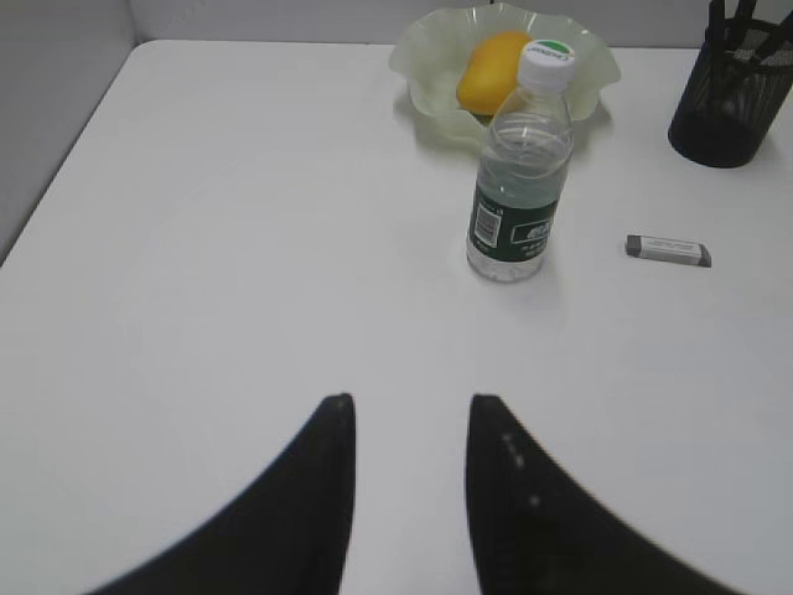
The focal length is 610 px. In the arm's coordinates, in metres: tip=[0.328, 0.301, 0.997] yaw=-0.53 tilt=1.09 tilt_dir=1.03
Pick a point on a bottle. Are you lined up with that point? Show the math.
Bottle: at (527, 151)
Spot straight below the gripper: below the image
Error right in the image ≈ 0.079 m
Error up in the image ≈ 0.253 m
Image right, in the arm's axes = (cos(yaw), sin(yaw)) = (cos(-0.53), sin(-0.53)) = (0.863, -0.506)
Image up, in the arm's axes = (-sin(yaw), cos(yaw)) = (0.506, 0.863)
Move = error right · image right + error up · image up = 0.079 · (0.863, -0.506) + 0.253 · (0.506, 0.863) = (0.196, 0.178) m
Goal = tip + move = (0.328, 0.301) + (0.196, 0.178) = (0.524, 0.479) m
Length of the move = √(0.196² + 0.178²) = 0.265 m
Lined up (within 0.02 m)? 0.265 ≥ 0.02, so no
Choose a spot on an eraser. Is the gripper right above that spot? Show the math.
Eraser: at (642, 247)
Spot straight below the gripper: below the image
Error right in the image ≈ 0.191 m
Error up in the image ≈ 0.277 m
Image right, in the arm's axes = (cos(yaw), sin(yaw)) = (cos(-0.53), sin(-0.53)) = (0.863, -0.506)
Image up, in the arm's axes = (-sin(yaw), cos(yaw)) = (0.506, 0.863)
Move = error right · image right + error up · image up = 0.191 · (0.863, -0.506) + 0.277 · (0.506, 0.863) = (0.305, 0.142) m
Goal = tip + move = (0.328, 0.301) + (0.305, 0.142) = (0.633, 0.443) m
Length of the move = √(0.305² + 0.142²) = 0.336 m
Lined up (within 0.02 m)? 0.336 ≥ 0.02, so no
